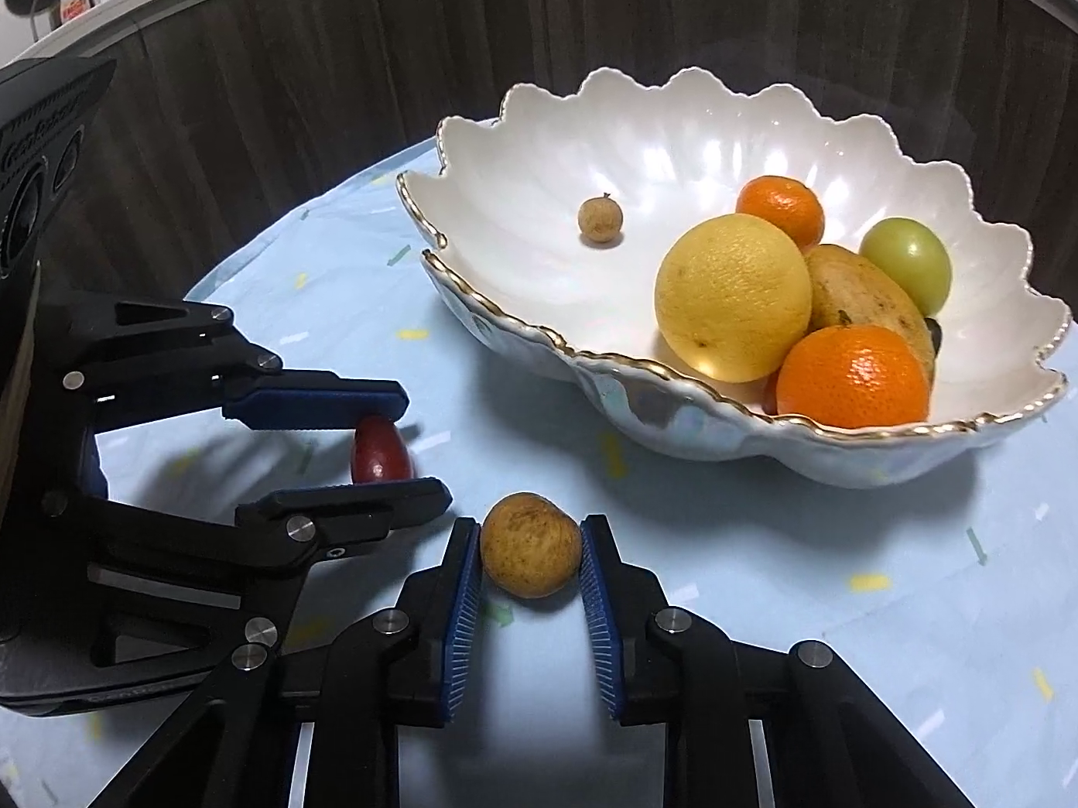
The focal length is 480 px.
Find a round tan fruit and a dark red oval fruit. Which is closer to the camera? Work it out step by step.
Round tan fruit: at (532, 554), depth ~ 10.5 cm
Dark red oval fruit: at (381, 460), depth ~ 13.5 cm
Compare the depths: 10.5 < 13.5
Closer to the camera: round tan fruit
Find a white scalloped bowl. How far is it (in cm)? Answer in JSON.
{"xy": [869, 460], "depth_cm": 8.3}
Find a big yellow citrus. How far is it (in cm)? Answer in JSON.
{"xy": [733, 299], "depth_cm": 12.8}
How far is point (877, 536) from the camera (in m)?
0.120
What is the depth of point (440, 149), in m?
0.184
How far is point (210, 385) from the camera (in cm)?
11.8
